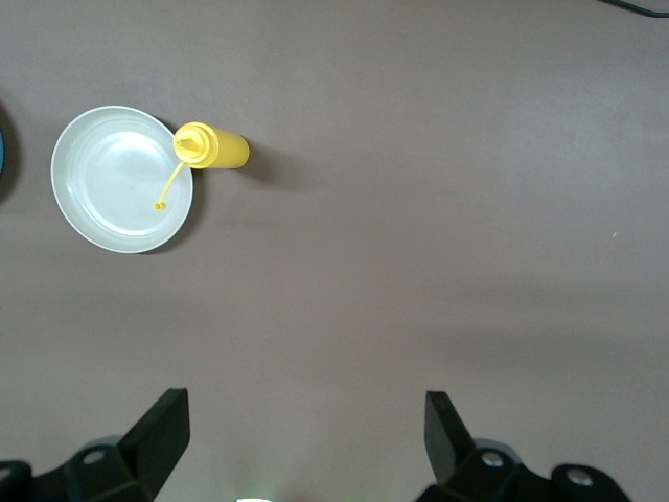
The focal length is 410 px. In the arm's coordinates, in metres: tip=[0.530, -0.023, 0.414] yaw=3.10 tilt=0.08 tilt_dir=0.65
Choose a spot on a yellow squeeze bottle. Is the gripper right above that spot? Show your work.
Yellow squeeze bottle: pixel (212, 145)
Where the gripper would land: (344, 245)
Offset right in the picture: about -0.135 m
Offset up in the picture: about 0.128 m
Picture right, in the arm's axes = (cos(yaw), sin(yaw)) = (cos(3.10), sin(3.10)) = (-0.999, 0.042)
Picture up, in the arm's axes = (-sin(yaw), cos(yaw)) = (-0.042, -0.999)
Move = offset right * picture right + offset up * picture up = -0.135 * (-0.999, 0.042) + 0.128 * (-0.042, -0.999) = (0.129, -0.134) m
New position = tip + move = (0.530, -0.023) + (0.129, -0.134) = (0.659, -0.157) m
Distance to move = sqrt(0.129^2 + (-0.134)^2) = 0.186 m
Lined up (within 0.02 m)? 0.186 >= 0.02, so no
